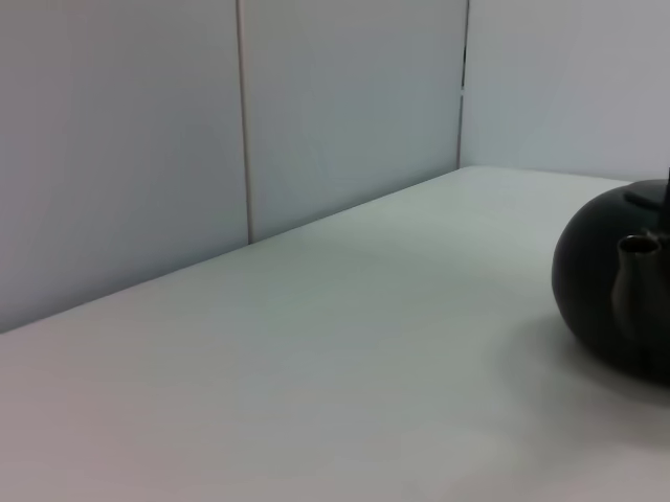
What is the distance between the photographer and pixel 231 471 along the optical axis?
262mm

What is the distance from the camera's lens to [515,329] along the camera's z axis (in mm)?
380

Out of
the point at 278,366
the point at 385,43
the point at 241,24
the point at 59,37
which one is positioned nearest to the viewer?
the point at 278,366

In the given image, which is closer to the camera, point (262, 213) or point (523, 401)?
point (523, 401)

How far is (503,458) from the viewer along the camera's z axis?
10.47 inches

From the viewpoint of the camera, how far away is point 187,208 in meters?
0.49

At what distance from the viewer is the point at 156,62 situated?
17.43 inches

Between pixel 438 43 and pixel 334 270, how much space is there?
1.283 feet

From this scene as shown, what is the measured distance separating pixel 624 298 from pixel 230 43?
1.149 ft

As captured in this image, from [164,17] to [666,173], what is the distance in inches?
22.60

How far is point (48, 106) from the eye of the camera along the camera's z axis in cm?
38.9

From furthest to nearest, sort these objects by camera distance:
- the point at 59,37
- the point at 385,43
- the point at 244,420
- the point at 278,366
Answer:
the point at 385,43 → the point at 59,37 → the point at 278,366 → the point at 244,420

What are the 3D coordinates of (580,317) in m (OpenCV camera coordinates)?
(0.127, 0.032, 0.324)

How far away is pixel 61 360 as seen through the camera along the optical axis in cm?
35.8

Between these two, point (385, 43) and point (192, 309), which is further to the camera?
point (385, 43)

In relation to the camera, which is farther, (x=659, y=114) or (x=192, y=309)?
(x=659, y=114)

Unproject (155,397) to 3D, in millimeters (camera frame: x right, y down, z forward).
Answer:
(-85, 72, 317)

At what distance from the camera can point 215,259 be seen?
512 mm

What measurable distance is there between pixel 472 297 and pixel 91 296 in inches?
10.22

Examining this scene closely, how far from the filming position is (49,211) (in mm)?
404

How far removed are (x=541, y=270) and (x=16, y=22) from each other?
1.248 feet

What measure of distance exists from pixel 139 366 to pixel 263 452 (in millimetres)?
108

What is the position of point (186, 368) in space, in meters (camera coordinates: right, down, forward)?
(-0.076, 0.062, 0.344)
